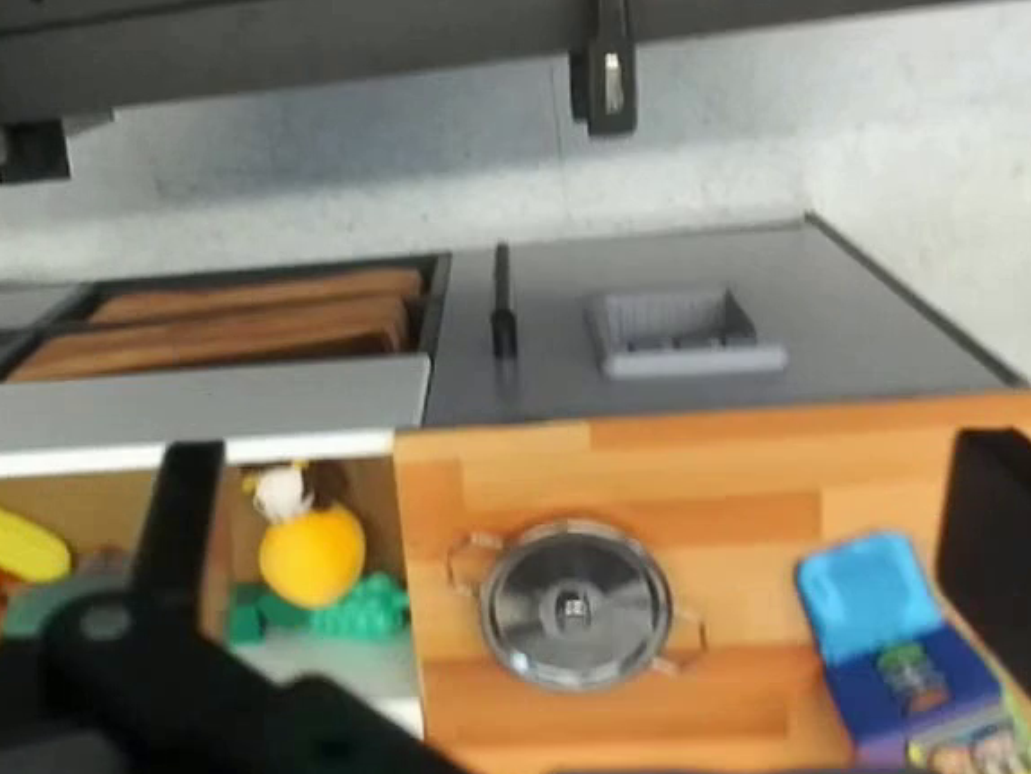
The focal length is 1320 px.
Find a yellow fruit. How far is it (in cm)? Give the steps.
Position in the image: (313, 546)
Endpoints: (265, 577), (364, 544)
Size in the image = √((364 - 265)² + (577 - 544)²) = 104 px
Real size ≈ 6.2 cm
Depth = focal length · real size / size in the image = 1320 · 6.2 / 104 = 78.7 cm
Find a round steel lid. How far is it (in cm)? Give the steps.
Position in the image: (575, 609)
Endpoints: (496, 567), (660, 649)
Size in the image = √((660 - 496)² + (649 - 567)²) = 183 px
Real size ≈ 9.9 cm
Depth = focal length · real size / size in the image = 1320 · 9.9 / 183 = 71.4 cm
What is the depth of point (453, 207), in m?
1.248
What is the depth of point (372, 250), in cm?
126.8
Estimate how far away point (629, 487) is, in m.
0.711
